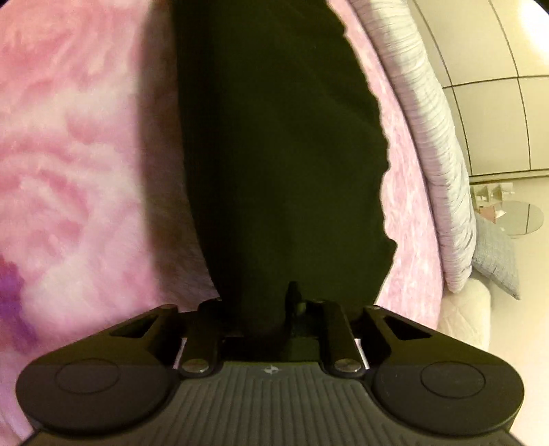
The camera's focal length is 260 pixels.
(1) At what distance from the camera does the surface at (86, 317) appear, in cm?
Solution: ~9.4 cm
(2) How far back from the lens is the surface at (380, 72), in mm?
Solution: ~537 mm
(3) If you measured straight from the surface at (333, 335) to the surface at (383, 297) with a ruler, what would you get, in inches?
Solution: ~14.1 in
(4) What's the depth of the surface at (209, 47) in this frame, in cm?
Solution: ~10.8 cm
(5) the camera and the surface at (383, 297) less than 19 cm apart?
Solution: No
